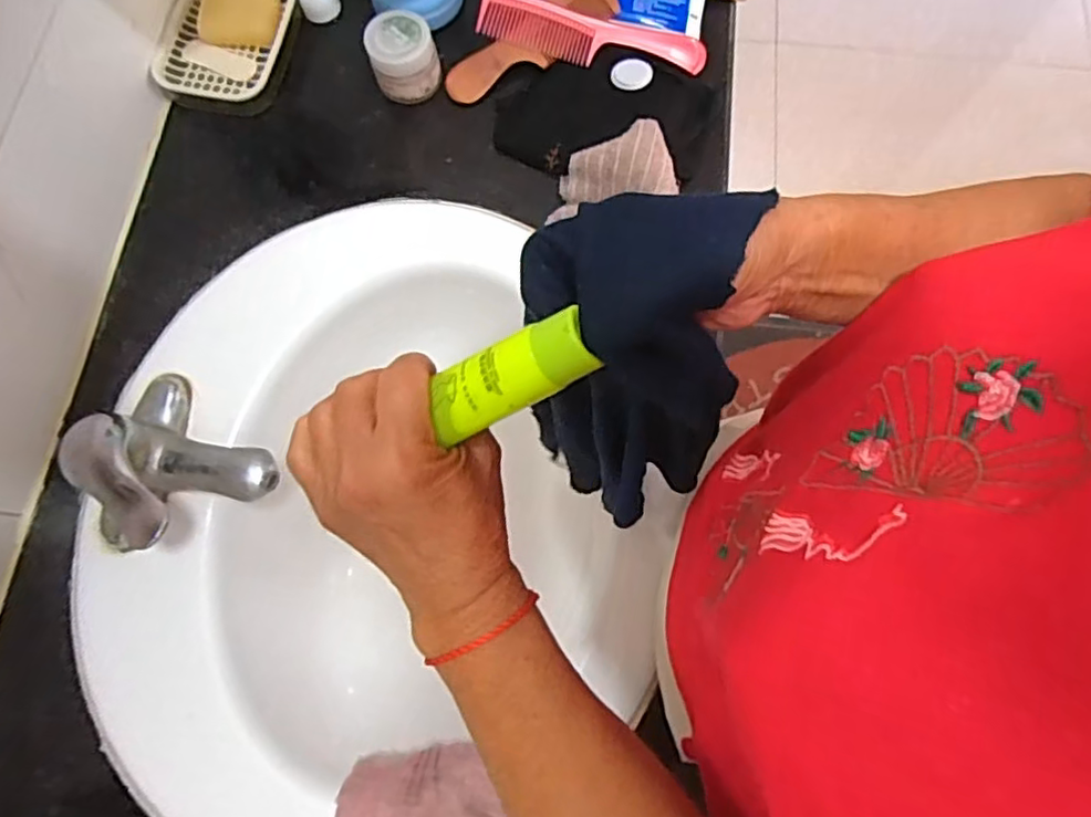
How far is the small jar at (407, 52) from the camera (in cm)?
61.2
